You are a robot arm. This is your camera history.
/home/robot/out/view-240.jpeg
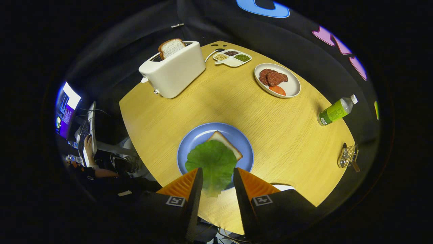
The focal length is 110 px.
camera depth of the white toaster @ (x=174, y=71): 11 inches
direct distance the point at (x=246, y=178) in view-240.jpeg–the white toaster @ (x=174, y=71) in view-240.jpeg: 14 inches
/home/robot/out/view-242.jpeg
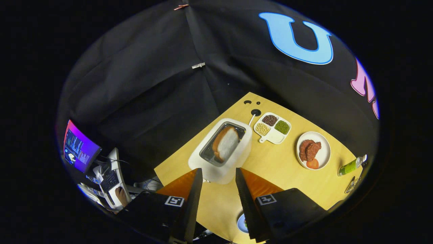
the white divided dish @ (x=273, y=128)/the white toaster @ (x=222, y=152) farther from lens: the white divided dish
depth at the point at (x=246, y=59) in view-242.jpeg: 21 inches
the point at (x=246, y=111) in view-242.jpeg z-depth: 24 inches
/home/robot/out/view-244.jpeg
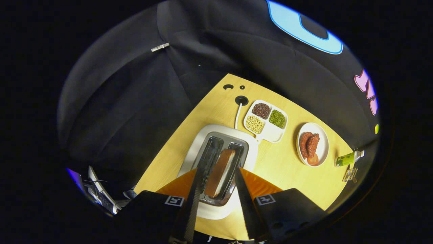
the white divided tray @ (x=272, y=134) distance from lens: 14 inches
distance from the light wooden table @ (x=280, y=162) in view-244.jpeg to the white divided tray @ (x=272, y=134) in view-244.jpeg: 5 inches
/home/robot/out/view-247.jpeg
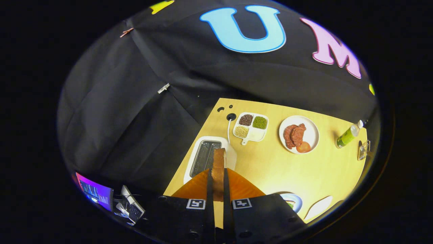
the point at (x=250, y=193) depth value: 3 inches
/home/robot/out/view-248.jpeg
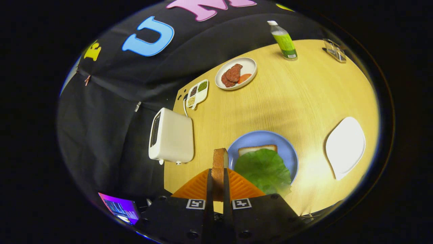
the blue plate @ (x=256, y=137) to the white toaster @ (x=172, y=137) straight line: 11 inches
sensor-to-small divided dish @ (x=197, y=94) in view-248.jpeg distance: 22 inches
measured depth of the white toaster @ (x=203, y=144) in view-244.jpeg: 8 inches
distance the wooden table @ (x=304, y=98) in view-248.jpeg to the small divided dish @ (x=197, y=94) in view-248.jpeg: 19 inches
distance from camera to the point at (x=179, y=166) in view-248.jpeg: 19 inches
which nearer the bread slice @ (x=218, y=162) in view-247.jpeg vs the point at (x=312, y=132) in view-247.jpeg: the bread slice @ (x=218, y=162) in view-247.jpeg
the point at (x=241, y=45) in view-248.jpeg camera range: 17 inches
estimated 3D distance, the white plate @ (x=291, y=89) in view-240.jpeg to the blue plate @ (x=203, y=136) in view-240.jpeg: 16 inches
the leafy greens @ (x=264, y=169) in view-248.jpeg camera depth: 9 inches
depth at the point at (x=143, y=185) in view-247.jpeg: 27 inches
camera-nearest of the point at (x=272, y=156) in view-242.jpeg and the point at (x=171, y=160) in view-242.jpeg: the point at (x=272, y=156) in view-242.jpeg
